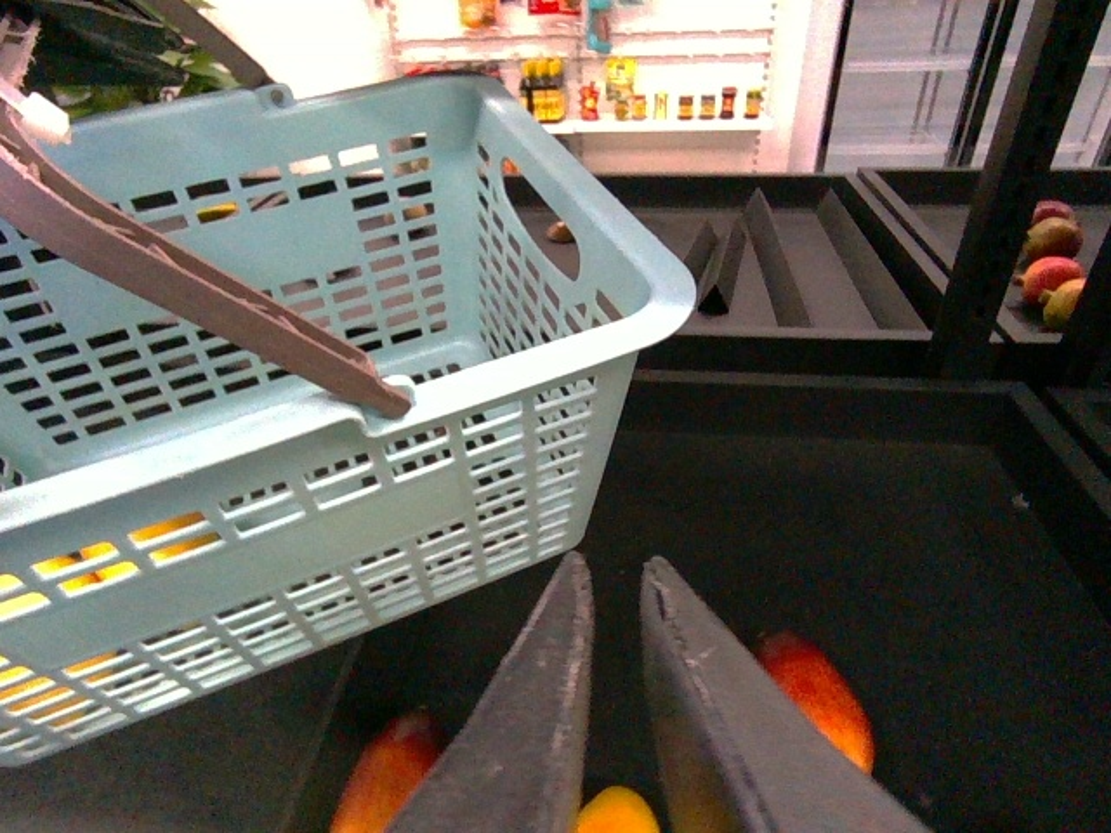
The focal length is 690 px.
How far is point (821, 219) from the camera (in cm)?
135.1
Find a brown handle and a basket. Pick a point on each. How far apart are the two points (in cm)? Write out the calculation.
Brown handle: at (44, 203), depth ≈ 15.2 cm
Basket: at (214, 519), depth ≈ 23.7 cm
Gap in the image plane ≈ 8.2 cm
Depth gap = 23.7 − 15.2 = 8.5 cm
Straight-line distance = √(gap in the image plane² + depth gap²) = √(8.2² + 8.5²) = 11.8 cm
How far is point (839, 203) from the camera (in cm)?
130.8
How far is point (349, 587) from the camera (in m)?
0.320
